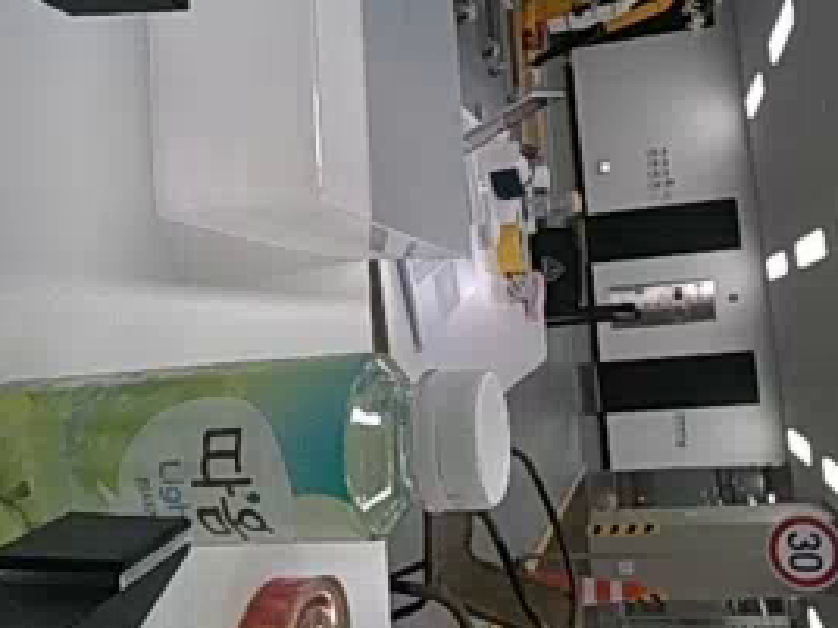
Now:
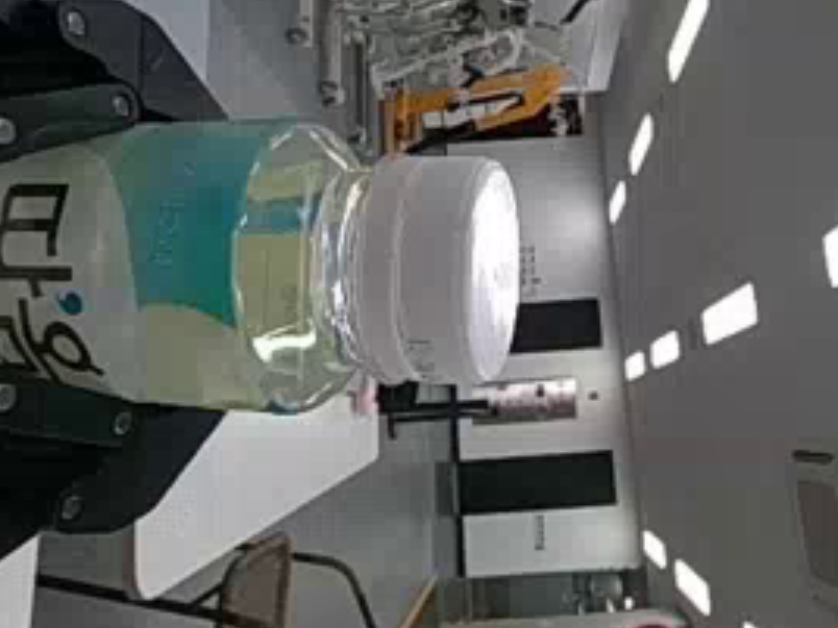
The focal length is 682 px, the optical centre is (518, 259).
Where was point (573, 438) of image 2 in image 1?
[712, 340]
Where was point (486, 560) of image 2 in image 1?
[629, 455]
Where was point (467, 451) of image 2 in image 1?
[607, 353]
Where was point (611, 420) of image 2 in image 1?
[751, 321]
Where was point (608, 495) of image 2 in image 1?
[750, 395]
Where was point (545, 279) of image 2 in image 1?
[680, 180]
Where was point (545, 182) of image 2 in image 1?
[675, 82]
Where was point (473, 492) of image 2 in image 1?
[614, 391]
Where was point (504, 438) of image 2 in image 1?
[643, 341]
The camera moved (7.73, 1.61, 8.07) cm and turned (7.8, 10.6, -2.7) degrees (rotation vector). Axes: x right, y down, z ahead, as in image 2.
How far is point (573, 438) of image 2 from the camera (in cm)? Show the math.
Match in image 1: (712, 340)
Lens distortion: small
With the camera's turn undone = (712, 340) rotated by (-7.8, -10.6, 2.7) degrees = (578, 438)
Shift in x = 578 - 573 = 5 px, too small to triangulate
Estimated depth ≈ 745.7 cm
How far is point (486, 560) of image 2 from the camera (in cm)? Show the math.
Match in image 1: (629, 455)
Lens distortion: small
With the camera's turn undone = (629, 455) rotated by (-7.8, -10.6, 2.7) degrees = (492, 560)
Shift in x = 492 - 486 = 6 px, too small to triangulate
Estimated depth ≈ 717.6 cm
